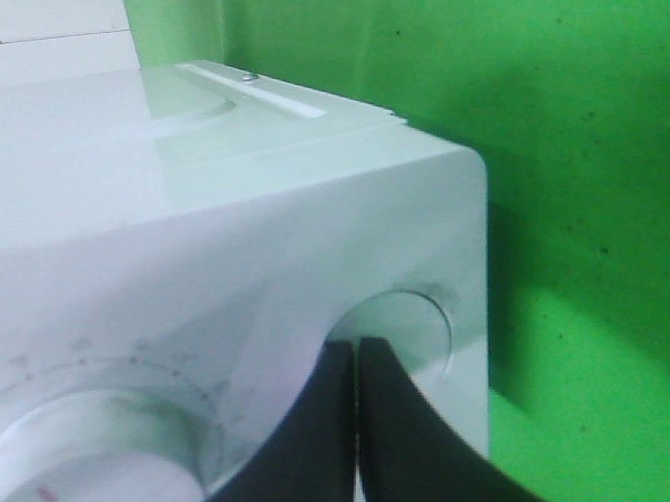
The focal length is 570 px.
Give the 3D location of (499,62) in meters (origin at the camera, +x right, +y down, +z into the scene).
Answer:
(0.039, -0.045, 0.134)

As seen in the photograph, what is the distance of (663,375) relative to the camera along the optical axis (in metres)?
0.11

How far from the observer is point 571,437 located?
141mm

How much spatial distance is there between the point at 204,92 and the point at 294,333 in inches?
5.47

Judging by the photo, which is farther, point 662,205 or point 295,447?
point 662,205

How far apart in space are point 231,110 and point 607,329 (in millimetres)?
125

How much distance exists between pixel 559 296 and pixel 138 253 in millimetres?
94

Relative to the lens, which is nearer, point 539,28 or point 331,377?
point 331,377

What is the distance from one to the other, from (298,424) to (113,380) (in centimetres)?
3.9

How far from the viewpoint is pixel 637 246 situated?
0.365 feet

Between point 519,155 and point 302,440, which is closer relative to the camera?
point 302,440

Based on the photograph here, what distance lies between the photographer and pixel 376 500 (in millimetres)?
87

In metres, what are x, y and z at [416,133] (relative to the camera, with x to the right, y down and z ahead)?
(0.020, -0.029, 0.137)

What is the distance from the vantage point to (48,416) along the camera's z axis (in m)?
0.10

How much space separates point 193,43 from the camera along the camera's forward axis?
41.5 centimetres

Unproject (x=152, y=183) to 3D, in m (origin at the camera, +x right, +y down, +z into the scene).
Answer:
(-0.036, -0.013, 0.112)

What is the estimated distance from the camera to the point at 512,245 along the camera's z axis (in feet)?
0.47

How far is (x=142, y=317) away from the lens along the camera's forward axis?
0.10m

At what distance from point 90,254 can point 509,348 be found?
11.0 cm

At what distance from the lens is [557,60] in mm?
118

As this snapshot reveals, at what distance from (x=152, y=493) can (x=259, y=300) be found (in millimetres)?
36

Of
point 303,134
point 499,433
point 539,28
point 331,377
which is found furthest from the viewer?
point 499,433

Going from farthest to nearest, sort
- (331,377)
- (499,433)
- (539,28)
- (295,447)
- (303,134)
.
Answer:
(499,433), (303,134), (539,28), (331,377), (295,447)
